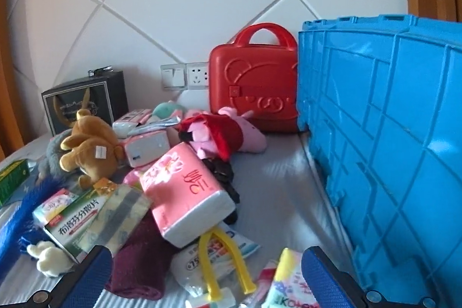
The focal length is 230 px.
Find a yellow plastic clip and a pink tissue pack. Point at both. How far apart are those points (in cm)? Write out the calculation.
Yellow plastic clip: at (248, 286), depth ≈ 22.9 cm
Pink tissue pack: at (190, 202), depth ≈ 24.9 cm
Gap in the image plane ≈ 11.1 cm
Depth gap = 24.9 - 22.9 = 2.0 cm
Straight-line distance = √(gap in the image plane² + depth gap²) = √(11.1² + 2.0²) = 11.3 cm
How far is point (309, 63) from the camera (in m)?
0.342
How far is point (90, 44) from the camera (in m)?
0.592
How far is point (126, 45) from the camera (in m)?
0.602
